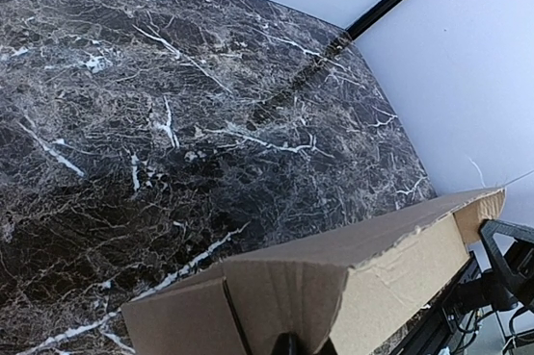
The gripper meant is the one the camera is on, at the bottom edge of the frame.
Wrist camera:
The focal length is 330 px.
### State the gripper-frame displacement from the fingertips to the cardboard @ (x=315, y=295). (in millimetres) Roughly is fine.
right by 2 mm, then up by 23 mm, then forward by 0 mm

